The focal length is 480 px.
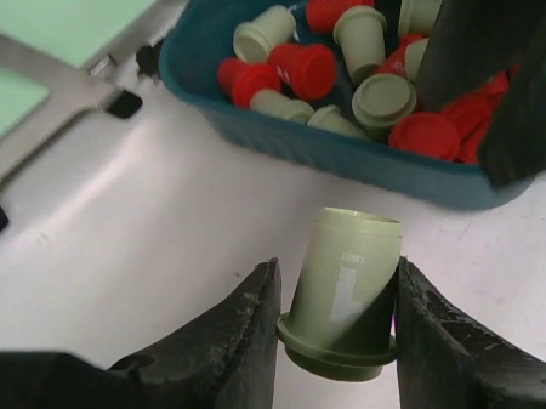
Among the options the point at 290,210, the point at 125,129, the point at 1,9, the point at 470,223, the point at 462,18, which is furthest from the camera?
the point at 125,129

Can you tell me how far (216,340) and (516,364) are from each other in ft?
0.174

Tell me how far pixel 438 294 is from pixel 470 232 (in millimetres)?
157

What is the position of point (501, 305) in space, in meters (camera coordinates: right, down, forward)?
(0.118, 0.052, 0.234)

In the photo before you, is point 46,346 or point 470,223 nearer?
point 470,223

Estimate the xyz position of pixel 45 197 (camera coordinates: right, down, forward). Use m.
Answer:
(-0.169, -0.005, 0.368)

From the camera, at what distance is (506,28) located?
6.10 inches

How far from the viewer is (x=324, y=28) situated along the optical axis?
0.354 meters

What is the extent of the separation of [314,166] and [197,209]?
0.084 m

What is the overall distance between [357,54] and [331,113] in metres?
0.055

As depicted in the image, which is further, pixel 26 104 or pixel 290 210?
pixel 26 104

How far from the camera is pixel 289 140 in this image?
0.269m

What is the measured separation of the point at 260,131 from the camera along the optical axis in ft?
0.906

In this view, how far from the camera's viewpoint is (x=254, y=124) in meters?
0.268

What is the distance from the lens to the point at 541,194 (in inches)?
10.05

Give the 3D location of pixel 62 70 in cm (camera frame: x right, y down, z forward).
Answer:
(-14.4, -9.1, 34.0)

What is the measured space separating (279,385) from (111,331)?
11.4cm

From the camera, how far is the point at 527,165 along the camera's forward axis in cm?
11.1

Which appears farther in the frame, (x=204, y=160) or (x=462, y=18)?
(x=204, y=160)

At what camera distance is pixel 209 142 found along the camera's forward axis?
0.347m

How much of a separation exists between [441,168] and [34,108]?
0.277 m

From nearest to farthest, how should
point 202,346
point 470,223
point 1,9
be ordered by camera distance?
point 202,346 → point 470,223 → point 1,9

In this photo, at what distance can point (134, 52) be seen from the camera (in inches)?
15.05
